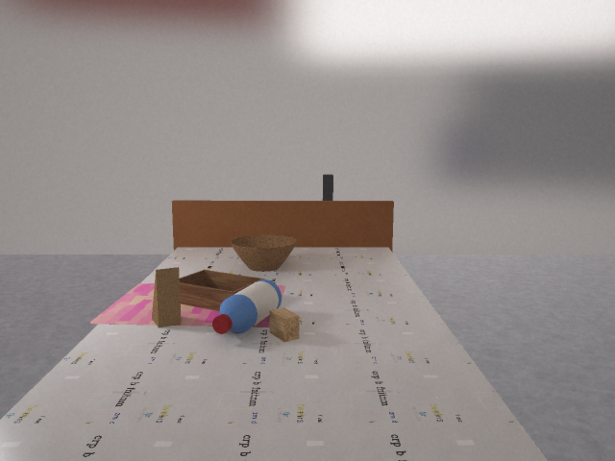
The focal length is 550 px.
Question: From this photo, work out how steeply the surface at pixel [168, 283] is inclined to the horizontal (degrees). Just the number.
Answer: 90

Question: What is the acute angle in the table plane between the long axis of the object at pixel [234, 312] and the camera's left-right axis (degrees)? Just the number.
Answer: 69

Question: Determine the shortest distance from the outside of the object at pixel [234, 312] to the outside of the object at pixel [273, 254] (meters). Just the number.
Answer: 0.254

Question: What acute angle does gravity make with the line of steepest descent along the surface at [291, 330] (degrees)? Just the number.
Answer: 0

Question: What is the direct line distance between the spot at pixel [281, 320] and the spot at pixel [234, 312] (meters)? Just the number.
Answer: 0.077

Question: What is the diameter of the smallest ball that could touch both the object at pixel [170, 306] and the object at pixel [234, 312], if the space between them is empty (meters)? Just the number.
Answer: 0.081

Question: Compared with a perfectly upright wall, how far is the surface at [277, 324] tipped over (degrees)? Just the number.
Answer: 0

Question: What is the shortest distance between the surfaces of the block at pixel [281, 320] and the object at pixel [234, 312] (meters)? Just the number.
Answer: 0.019

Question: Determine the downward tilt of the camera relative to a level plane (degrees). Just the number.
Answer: 10

